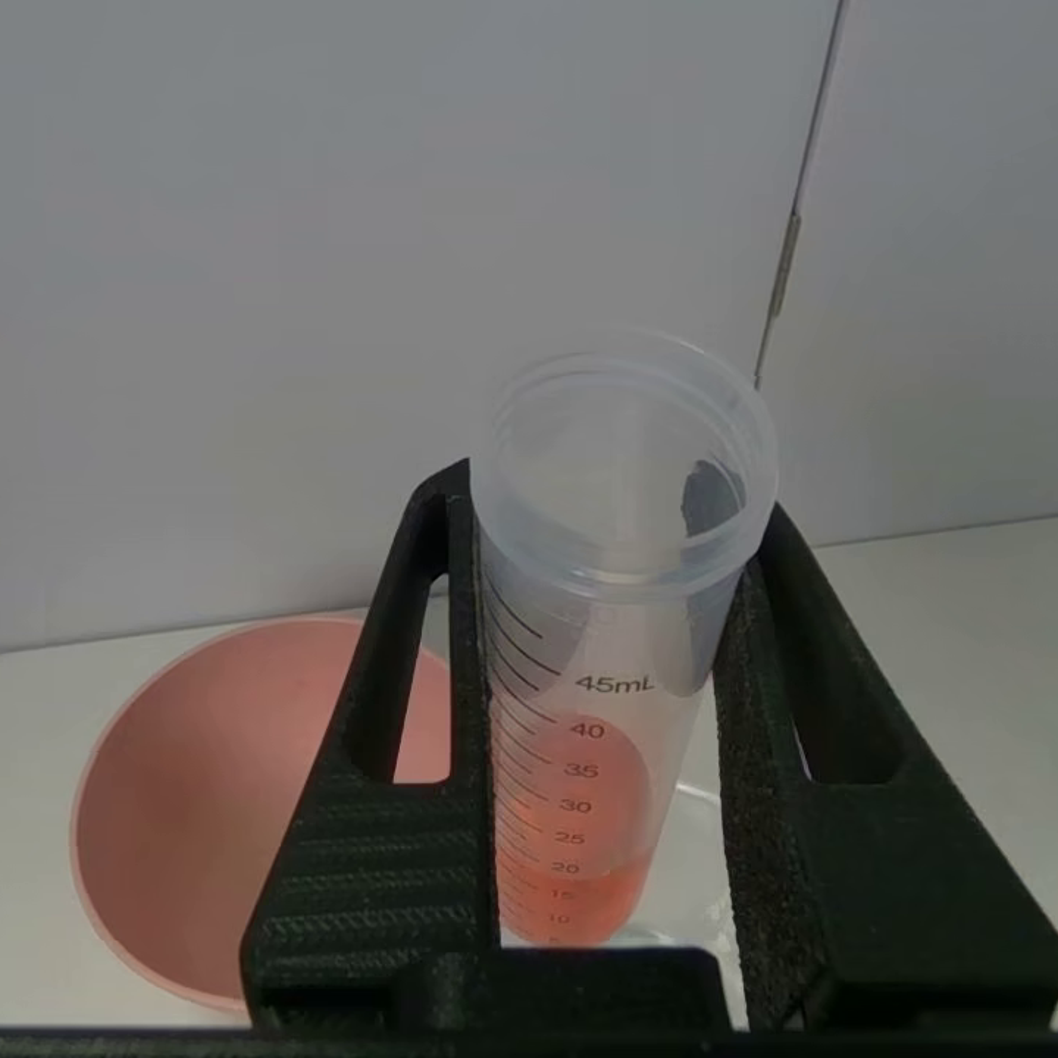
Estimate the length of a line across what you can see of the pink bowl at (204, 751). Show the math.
Physical size ≈ 12.9 cm
Edges: (138, 971), (244, 629)
Size in pixels = sqrt((244 - 138)^2 + (971 - 629)^2) = 358 px
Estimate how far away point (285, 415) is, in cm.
38.8
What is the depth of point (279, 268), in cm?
34.0
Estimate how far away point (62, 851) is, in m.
0.400
